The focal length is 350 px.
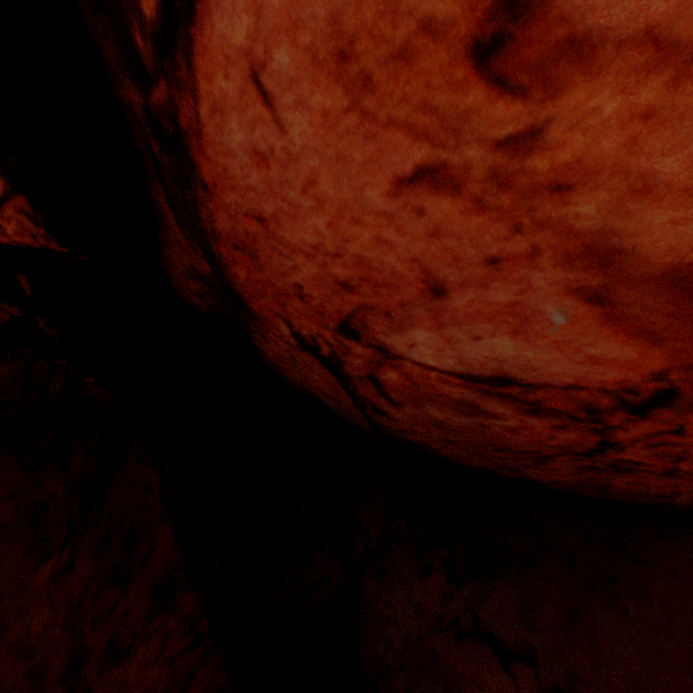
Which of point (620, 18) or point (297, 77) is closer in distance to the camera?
point (620, 18)

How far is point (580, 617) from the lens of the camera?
351 centimetres

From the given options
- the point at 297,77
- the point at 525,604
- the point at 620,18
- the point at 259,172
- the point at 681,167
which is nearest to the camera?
the point at 620,18

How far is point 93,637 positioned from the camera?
3.64 meters

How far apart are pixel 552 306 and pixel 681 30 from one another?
1599mm

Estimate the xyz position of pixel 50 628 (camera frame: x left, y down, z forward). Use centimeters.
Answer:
(311, 296, 364)

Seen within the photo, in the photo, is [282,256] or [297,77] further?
[282,256]

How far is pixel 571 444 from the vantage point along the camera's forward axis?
11.7 ft

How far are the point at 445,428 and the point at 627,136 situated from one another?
11.1 feet

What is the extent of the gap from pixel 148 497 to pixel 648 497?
19.0 feet

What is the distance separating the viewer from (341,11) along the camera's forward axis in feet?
7.50

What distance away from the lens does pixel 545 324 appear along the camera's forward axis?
2830 millimetres

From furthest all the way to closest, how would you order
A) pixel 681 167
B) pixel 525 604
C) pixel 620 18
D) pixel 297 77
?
pixel 525 604
pixel 297 77
pixel 681 167
pixel 620 18

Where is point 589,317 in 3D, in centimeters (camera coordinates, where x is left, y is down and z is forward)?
(-183, -22, 261)

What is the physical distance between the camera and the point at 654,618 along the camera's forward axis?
325 centimetres

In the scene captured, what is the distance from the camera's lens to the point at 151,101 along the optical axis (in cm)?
387

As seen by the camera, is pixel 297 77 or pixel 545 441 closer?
pixel 297 77

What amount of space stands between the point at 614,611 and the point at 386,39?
5325mm

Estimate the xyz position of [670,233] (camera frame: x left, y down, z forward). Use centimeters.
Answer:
(-192, -67, 205)

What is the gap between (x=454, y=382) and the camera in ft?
12.6

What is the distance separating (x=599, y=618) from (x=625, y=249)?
142 inches

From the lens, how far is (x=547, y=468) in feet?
13.6

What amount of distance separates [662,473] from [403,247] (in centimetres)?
327
